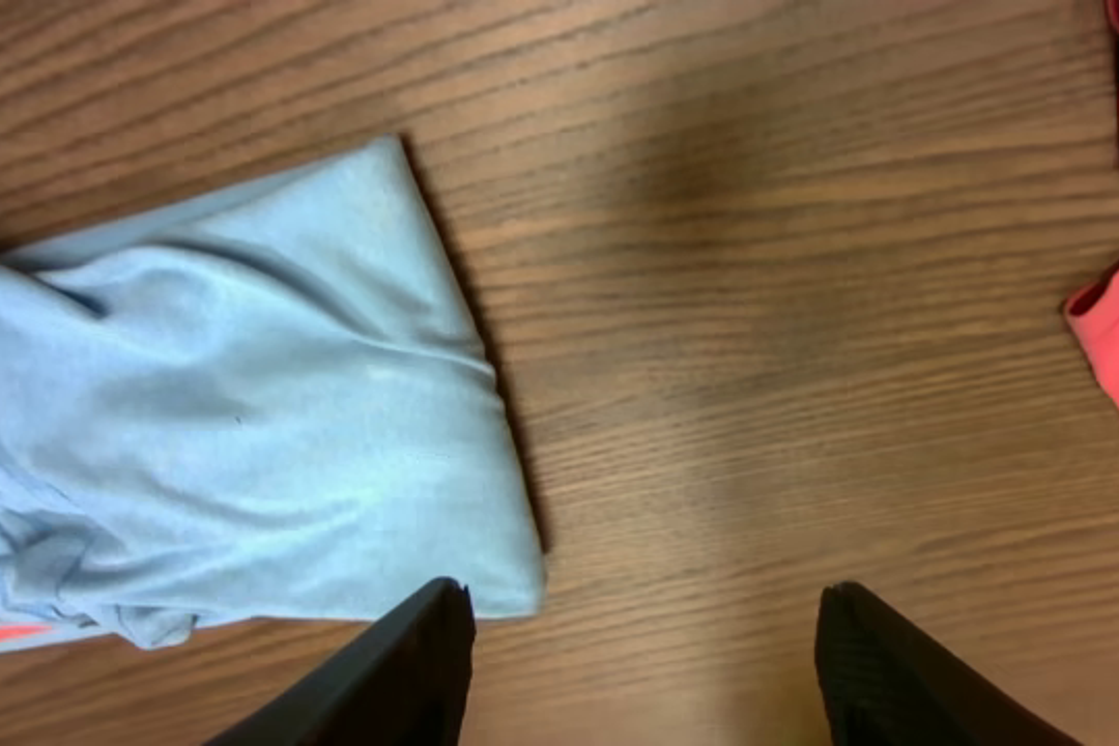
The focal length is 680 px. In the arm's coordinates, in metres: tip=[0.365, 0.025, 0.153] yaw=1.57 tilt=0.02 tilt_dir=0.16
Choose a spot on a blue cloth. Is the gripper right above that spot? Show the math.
Blue cloth: pixel (255, 467)
Going straight down, the gripper lands at: (643, 271)
Offset right in the picture ≈ -0.144 m
Offset up in the picture ≈ -0.069 m
Picture right, in the arm's axes = (cos(yaw), sin(yaw)) = (cos(1.57), sin(1.57)) = (0.001, 1.000)
Picture up, in the arm's axes = (-sin(yaw), cos(yaw)) = (-1.000, 0.001)
Move = offset right × picture right + offset up × picture up = -0.144 × (0.001, 1.000) + (-0.069) × (-1.000, 0.001) = (0.069, -0.144) m
New position = tip + move = (0.365, 0.025) + (0.069, -0.144) = (0.434, -0.119) m
Distance to move = √(0.069² + (-0.144)²) = 0.160 m
Lined up (within 0.02 m)? 0.160 ≥ 0.02, so no
